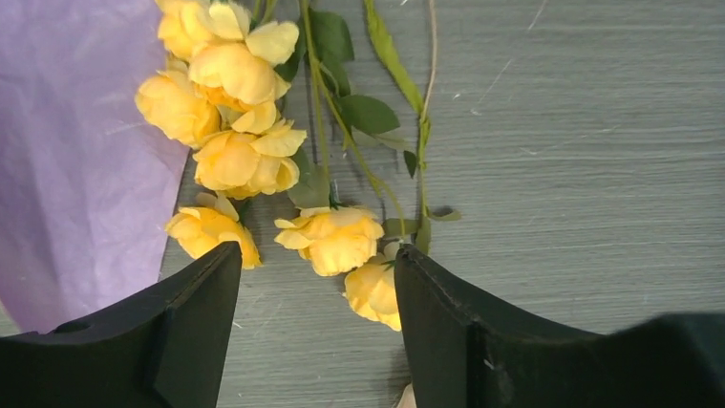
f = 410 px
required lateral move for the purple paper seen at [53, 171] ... left
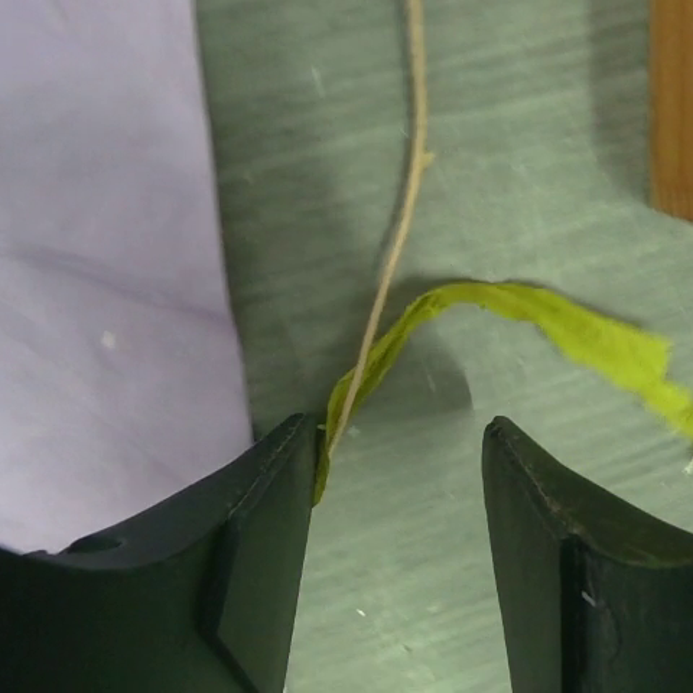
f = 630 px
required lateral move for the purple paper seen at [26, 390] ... left
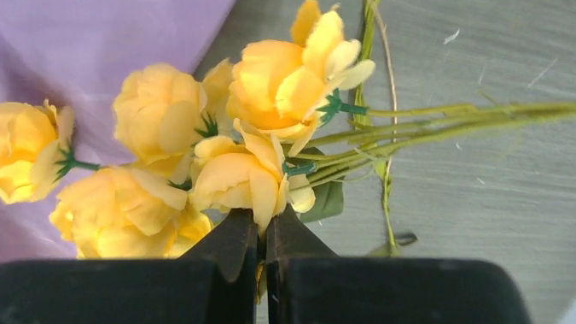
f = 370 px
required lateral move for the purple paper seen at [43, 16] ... left
